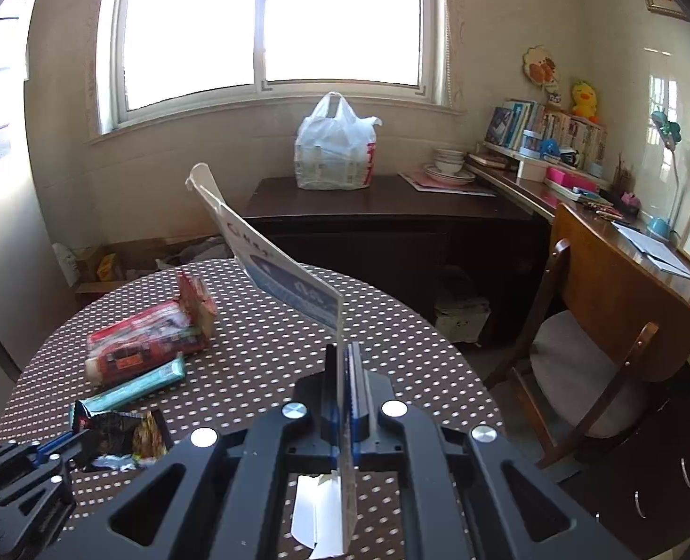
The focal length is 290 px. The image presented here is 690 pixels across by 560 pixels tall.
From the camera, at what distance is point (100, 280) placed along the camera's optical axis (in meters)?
0.942

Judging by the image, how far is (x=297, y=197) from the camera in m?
0.814

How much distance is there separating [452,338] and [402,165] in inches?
27.91

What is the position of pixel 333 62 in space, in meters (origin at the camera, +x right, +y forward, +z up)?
(-0.039, 0.894, 0.845)

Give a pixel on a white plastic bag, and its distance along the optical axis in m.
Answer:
(333, 151), 0.807 m

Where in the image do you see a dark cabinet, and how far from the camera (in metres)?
(383, 210), 0.752 metres

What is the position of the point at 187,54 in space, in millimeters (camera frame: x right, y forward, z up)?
(-639, 779, 930)

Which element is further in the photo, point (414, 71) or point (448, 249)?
point (414, 71)

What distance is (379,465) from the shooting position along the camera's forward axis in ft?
0.219

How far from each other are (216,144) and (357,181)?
0.555 metres

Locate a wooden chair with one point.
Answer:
(609, 342)

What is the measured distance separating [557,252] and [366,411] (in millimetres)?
582

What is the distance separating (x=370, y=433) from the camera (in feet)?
0.237

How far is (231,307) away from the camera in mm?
319

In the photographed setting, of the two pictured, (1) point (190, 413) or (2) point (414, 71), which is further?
(2) point (414, 71)

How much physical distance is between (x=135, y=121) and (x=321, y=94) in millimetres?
768

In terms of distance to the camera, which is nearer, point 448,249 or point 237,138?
point 448,249

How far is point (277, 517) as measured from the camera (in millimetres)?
45

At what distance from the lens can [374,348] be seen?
0.914ft

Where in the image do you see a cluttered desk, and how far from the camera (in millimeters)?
(571, 191), 691 millimeters

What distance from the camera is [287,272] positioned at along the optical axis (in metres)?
0.106
